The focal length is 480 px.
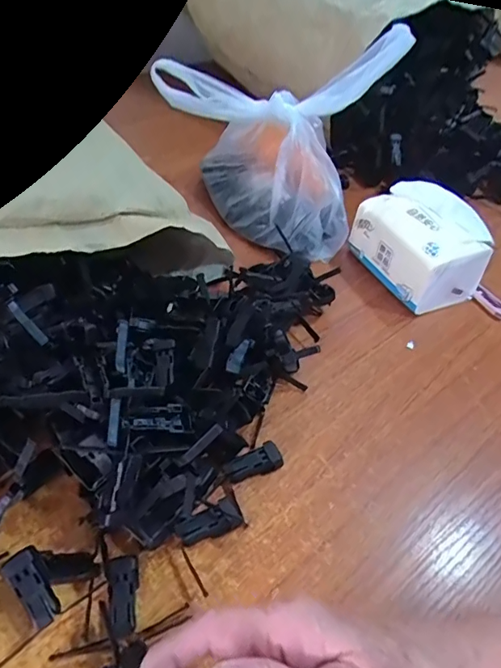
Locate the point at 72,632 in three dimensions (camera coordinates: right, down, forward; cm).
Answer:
(-11.1, 18.6, 30.2)

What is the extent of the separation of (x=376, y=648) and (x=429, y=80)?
812mm

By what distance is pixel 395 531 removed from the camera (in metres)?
0.36

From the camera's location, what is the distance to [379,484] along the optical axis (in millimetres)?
386

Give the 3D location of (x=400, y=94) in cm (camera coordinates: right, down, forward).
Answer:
(23.4, -37.4, 75.3)

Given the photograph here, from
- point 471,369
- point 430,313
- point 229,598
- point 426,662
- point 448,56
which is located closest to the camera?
point 426,662

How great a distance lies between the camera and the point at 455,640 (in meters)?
0.22

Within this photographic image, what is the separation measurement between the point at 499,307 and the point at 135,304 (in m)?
0.39

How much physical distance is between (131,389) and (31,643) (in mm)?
165

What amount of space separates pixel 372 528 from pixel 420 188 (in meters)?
0.38

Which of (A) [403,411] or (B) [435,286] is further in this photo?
(B) [435,286]

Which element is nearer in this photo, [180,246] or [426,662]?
[426,662]

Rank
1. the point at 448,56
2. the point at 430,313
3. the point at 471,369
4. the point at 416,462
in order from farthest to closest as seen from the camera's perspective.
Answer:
the point at 448,56 → the point at 430,313 → the point at 471,369 → the point at 416,462

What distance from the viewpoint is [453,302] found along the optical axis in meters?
0.54

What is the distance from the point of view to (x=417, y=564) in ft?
1.15

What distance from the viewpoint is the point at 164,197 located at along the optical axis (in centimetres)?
49.9

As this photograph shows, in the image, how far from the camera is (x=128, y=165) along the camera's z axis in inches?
19.39

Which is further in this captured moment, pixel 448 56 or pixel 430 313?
pixel 448 56

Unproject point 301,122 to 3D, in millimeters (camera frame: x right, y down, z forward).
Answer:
(57, -237, 540)

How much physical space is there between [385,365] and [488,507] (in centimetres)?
15.1

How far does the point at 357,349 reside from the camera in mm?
486

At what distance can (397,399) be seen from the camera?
443mm

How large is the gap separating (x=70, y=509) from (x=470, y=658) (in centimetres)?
26.9
